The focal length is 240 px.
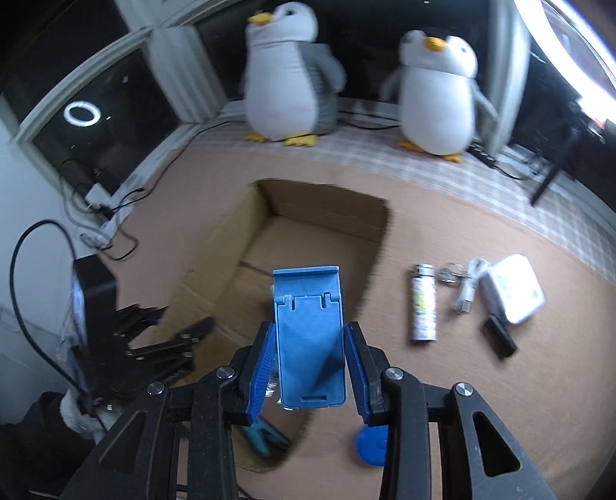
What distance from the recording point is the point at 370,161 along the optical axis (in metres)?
0.33

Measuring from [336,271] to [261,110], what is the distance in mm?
367

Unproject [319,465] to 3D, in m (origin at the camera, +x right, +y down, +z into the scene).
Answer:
(0.010, 0.192, 0.169)

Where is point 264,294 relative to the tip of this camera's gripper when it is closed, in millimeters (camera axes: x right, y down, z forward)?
(-50, -6, 129)

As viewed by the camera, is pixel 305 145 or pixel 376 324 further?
pixel 305 145

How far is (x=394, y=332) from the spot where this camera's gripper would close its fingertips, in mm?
123

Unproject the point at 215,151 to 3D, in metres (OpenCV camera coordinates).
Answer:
(-0.203, -0.249, 0.442)

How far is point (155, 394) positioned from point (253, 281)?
8.28 inches

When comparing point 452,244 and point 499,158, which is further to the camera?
point 499,158

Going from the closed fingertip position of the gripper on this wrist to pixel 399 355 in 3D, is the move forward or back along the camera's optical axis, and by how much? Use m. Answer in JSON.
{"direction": "forward", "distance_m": 0.076}

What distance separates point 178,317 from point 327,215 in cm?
19.9

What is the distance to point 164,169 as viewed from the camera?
1.542 ft

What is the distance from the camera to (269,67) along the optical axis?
277mm

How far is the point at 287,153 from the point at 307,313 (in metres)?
0.34

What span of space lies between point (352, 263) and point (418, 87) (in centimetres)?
26.3

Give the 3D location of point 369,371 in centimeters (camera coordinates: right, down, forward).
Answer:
(2.2, 3.8, 7.9)

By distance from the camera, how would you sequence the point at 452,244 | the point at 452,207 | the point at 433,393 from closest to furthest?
the point at 433,393 < the point at 452,244 < the point at 452,207

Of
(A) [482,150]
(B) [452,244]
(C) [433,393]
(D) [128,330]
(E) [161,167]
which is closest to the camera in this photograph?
(C) [433,393]

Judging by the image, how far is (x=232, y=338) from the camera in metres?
0.24

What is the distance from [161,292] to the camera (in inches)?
11.79

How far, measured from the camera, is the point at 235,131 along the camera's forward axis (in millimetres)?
471

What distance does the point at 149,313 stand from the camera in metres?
0.22

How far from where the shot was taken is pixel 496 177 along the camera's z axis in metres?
0.28

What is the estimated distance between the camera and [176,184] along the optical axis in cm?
41.9

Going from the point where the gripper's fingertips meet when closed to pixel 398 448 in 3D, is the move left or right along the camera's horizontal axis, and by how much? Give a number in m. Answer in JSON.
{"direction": "right", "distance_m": 0.022}

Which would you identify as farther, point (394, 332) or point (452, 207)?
point (452, 207)

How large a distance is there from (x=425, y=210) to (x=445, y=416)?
0.866 feet
